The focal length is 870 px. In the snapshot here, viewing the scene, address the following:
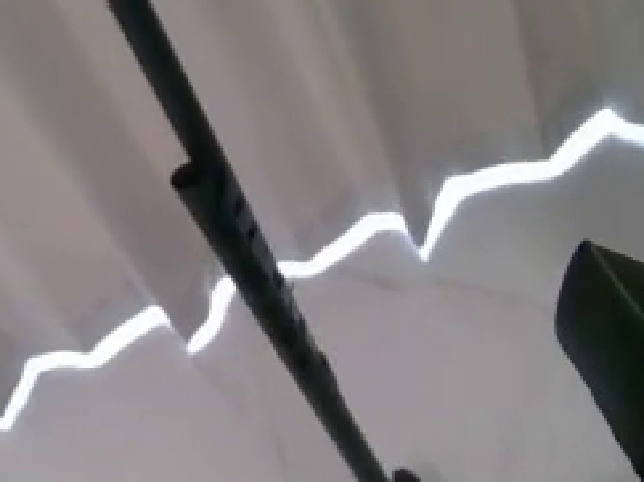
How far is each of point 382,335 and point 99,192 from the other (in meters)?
0.471

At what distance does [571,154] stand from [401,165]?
269 mm

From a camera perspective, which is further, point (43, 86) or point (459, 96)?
point (459, 96)

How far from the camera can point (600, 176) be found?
1410 millimetres

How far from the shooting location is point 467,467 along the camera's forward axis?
112.5 centimetres

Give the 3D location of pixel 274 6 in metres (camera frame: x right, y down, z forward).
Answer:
(-0.067, -0.310, 1.171)

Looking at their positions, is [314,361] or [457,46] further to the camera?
[457,46]

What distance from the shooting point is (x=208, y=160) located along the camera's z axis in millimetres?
482

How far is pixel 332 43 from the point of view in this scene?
121.6cm

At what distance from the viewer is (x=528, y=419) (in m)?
1.152

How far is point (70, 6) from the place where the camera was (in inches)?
42.75

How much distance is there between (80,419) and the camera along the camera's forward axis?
1363 mm

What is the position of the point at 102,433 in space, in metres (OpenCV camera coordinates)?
(-0.351, 0.309, 1.332)

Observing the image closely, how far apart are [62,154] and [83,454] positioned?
0.484m

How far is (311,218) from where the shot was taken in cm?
141.1

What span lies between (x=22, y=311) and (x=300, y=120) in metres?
0.545

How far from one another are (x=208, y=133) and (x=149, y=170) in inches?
32.25

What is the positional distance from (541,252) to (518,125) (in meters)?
0.199

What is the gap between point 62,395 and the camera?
1.411m

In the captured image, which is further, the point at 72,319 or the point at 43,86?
the point at 72,319

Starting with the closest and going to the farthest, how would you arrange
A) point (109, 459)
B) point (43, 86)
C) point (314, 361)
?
1. point (314, 361)
2. point (43, 86)
3. point (109, 459)

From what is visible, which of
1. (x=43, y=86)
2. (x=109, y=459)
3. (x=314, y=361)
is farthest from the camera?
(x=109, y=459)

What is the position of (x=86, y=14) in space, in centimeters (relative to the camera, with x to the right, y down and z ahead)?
(-30.5, -29.4, 109.7)
